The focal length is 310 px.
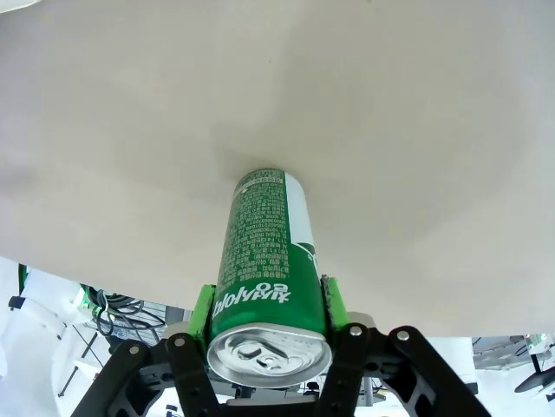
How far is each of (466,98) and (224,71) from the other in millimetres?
158

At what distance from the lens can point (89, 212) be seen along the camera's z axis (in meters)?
0.259

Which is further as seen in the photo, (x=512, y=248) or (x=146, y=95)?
(x=512, y=248)

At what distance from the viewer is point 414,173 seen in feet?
0.695

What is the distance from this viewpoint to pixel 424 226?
0.245 metres

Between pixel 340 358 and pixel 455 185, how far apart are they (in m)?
0.188

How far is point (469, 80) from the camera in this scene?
0.160m

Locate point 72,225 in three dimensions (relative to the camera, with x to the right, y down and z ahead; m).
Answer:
(-0.213, 0.010, 0.273)

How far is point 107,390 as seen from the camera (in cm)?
7.4

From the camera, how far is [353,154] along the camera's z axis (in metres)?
0.206

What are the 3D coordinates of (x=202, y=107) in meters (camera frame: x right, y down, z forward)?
(-0.049, -0.070, 0.189)

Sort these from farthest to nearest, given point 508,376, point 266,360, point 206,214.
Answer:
point 508,376
point 206,214
point 266,360

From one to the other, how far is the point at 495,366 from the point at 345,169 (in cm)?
419.2

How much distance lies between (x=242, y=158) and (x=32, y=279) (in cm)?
52.4

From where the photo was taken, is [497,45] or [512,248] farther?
[512,248]

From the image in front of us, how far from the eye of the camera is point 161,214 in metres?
0.254

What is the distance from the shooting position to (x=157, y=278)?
1.044 feet

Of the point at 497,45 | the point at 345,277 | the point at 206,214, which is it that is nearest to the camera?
the point at 497,45

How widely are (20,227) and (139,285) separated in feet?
0.564

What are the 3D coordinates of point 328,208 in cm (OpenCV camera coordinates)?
(3.9, -0.5, 23.9)

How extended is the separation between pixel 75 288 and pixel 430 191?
590mm

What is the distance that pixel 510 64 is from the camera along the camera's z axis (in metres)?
0.146

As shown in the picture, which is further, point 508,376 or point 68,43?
point 508,376
